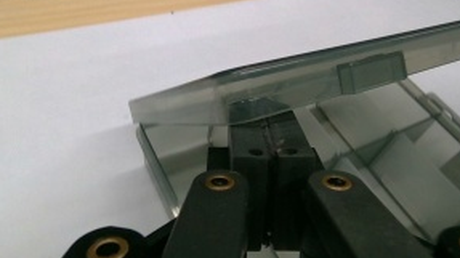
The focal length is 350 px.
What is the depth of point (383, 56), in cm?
9.8
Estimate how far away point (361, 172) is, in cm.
24.6
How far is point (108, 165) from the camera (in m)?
0.219
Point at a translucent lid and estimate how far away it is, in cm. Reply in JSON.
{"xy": [311, 77], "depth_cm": 8.8}
